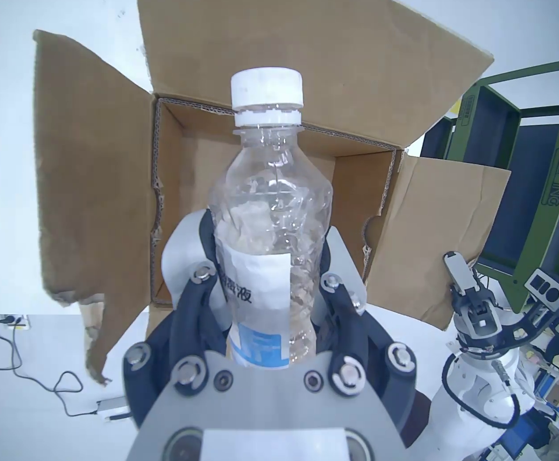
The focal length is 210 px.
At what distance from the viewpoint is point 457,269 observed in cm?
27.6

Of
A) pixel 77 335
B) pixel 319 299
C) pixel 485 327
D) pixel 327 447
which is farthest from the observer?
pixel 77 335

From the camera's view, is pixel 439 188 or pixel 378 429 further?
pixel 439 188

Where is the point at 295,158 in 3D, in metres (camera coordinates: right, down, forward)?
(0.007, -0.032, 0.096)

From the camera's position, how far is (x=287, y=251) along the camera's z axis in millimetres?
94

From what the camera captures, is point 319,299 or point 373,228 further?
point 373,228

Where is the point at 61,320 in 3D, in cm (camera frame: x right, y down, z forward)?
(-102.3, 42.5, 88.3)

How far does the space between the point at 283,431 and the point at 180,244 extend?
0.086 metres

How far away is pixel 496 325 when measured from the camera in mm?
258

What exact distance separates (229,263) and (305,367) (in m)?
0.057

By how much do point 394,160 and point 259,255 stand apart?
25.6 centimetres

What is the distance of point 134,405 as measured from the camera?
0.184 feet

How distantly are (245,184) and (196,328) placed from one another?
0.059 m

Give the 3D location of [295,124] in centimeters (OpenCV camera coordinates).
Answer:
(0.7, -4.8, 9.5)

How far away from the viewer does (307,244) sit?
9.8 centimetres

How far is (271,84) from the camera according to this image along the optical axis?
0.084 m

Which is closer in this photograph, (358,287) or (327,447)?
(327,447)

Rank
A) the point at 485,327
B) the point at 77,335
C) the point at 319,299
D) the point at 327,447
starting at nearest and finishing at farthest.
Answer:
1. the point at 327,447
2. the point at 319,299
3. the point at 485,327
4. the point at 77,335

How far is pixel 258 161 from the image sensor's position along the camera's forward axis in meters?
0.092

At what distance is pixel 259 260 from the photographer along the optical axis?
0.094 m

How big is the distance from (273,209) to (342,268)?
0.144 feet

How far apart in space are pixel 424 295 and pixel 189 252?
342mm

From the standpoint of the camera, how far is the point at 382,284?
31.2cm
